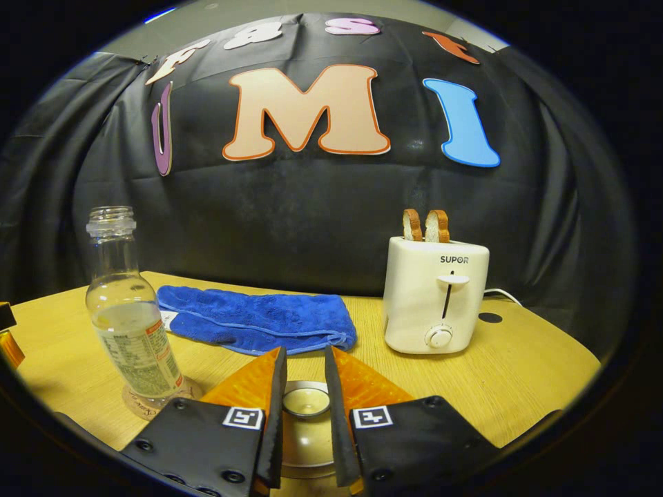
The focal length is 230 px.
measured depth of the point at (x=329, y=266)	0.515 m
direct distance the teacup lid near (x=306, y=402)–the point at (x=418, y=244)	0.232 m
distant one of the teacup lid near (x=306, y=402), the point at (x=168, y=148)	the point at (x=168, y=148)
the point at (x=455, y=210) camera range	0.443 m
the white toaster near (x=435, y=297) z-depth	0.246 m
depth to the folded blue towel near (x=260, y=320)	0.314 m
straight-line distance the folded blue towel near (x=260, y=320) to the white toaster near (x=435, y=297)	0.256 m
far object the point at (x=364, y=296) vs the point at (x=300, y=336)	the point at (x=364, y=296)
